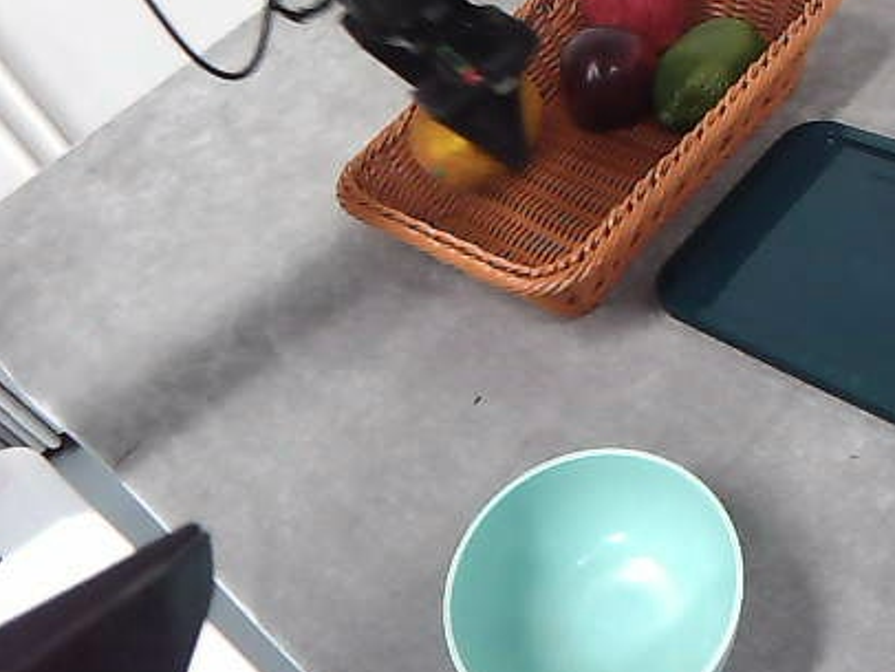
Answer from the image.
For a 80 mm opening, is the dark purple fruit @ (605, 76) narrow enough? Return a boolean. Answer: true
Please estimate how far the green fruit @ (708, 67) lies from the dark purple fruit @ (605, 76). No need to be exact. Answer: 62 mm
What is the direct line distance between the bowl @ (598, 591) and the basket @ (565, 199)? No need to be exact. Answer: 254 mm
Does the bowl @ (598, 591) or the green fruit @ (708, 67) sit farther from the camera? Answer: the green fruit
What's the distance to the dark purple fruit @ (605, 76) from the camera position? No need to be exact. Answer: 589 mm
